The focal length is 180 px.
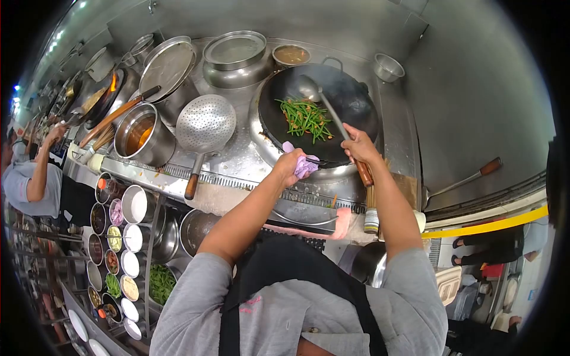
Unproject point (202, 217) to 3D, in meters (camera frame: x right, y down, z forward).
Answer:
(-0.399, 0.175, 0.848)

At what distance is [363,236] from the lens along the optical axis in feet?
1.937

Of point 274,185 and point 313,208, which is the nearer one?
point 274,185

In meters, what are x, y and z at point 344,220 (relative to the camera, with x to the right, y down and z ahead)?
(0.214, 0.132, 0.589)

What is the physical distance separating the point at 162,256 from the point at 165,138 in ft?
2.080

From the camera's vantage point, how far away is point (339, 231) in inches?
22.93

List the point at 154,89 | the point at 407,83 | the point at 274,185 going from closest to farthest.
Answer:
the point at 274,185
the point at 154,89
the point at 407,83

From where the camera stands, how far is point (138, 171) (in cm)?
60.9

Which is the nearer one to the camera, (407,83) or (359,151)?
(359,151)

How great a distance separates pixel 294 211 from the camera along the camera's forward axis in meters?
0.597

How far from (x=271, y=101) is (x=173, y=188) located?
490 millimetres

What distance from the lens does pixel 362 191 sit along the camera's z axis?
0.695 meters

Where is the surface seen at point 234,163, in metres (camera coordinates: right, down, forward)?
(-0.182, -0.073, 0.692)

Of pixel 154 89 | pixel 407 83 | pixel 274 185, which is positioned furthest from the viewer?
pixel 407 83

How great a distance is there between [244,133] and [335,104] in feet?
1.328

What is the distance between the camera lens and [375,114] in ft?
1.972

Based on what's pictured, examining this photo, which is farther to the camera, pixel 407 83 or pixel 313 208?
pixel 407 83

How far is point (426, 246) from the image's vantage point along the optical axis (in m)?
1.177

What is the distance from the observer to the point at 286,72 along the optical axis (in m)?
0.637

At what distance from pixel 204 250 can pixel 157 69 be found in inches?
30.23

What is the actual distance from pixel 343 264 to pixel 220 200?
39.31 inches

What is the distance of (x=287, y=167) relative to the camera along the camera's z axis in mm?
446

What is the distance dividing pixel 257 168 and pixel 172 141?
0.397 meters
